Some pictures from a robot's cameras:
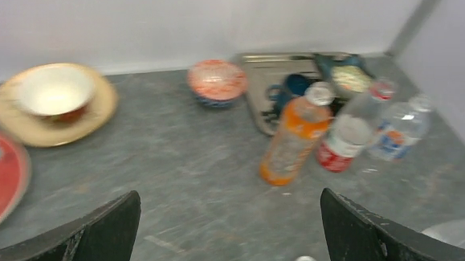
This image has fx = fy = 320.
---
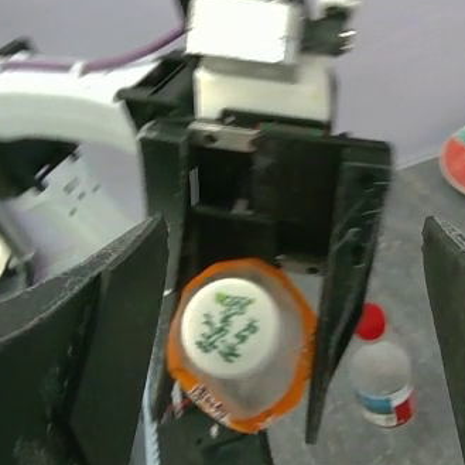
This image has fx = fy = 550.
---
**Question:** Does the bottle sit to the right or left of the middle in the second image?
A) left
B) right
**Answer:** B) right

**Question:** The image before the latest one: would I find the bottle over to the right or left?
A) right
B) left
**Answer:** A) right

